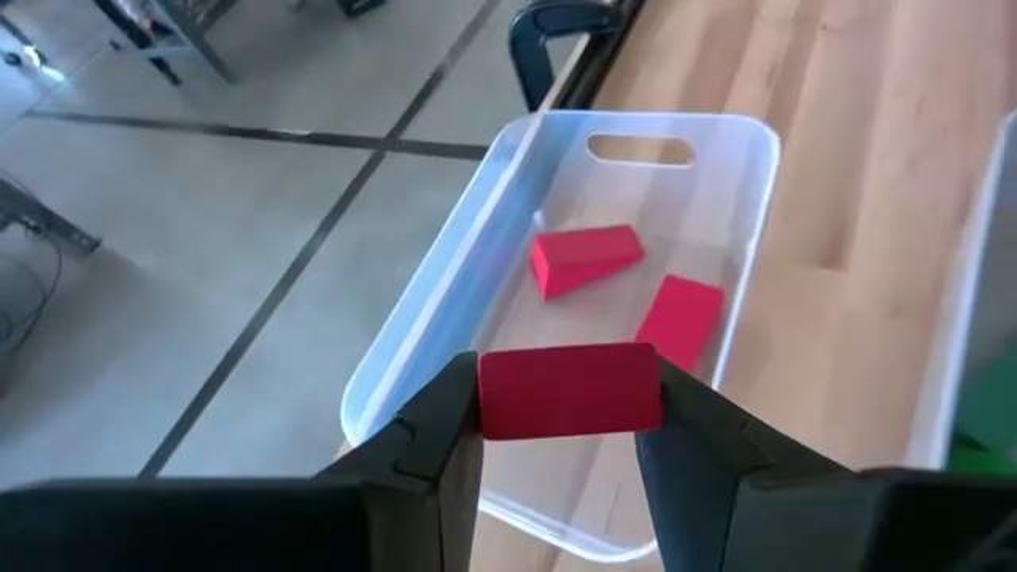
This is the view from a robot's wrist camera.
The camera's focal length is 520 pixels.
### Before I do anything, I need to know how wide the red wedge block at <577, 256> is. No need to be exact. Tell me briefly.
The red wedge block at <577, 256>: about 3 centimetres.

### How long is the red wedge block at <577, 256> in actual size? No need to be exact. Tell me briefly.
close to 6 centimetres

